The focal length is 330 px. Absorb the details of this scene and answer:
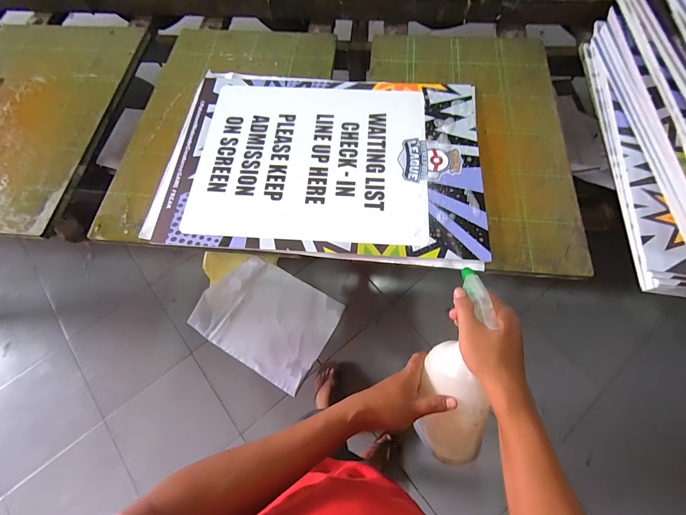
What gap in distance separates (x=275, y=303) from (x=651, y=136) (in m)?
1.283

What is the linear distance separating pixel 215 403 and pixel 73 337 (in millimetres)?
684

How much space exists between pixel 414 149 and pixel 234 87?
418 millimetres

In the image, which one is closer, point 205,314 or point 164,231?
point 164,231

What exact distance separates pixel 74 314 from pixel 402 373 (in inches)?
65.39

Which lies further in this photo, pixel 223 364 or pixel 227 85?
pixel 223 364

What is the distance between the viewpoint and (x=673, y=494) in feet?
3.649

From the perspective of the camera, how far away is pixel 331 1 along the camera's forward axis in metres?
0.797

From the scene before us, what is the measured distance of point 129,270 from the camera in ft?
5.034

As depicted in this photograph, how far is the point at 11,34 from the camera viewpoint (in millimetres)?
808

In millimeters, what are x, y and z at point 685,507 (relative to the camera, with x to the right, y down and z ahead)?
(1149, 840, 1096)

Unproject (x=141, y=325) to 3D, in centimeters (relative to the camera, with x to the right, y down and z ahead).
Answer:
(-88.6, 29.9, 143.6)

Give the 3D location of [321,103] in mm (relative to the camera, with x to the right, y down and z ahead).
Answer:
(-46, -325, 691)

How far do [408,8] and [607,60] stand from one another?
1.476ft

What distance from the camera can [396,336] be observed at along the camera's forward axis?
4.782 ft

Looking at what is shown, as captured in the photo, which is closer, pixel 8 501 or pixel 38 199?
pixel 38 199

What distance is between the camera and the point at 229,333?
1432 millimetres

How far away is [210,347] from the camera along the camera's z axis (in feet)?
4.650

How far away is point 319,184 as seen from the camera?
617mm

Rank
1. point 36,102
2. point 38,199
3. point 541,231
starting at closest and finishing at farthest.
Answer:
point 541,231, point 38,199, point 36,102

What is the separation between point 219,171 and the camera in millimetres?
634

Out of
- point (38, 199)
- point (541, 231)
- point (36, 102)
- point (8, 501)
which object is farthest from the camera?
point (8, 501)

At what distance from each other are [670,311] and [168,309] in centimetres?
213.7
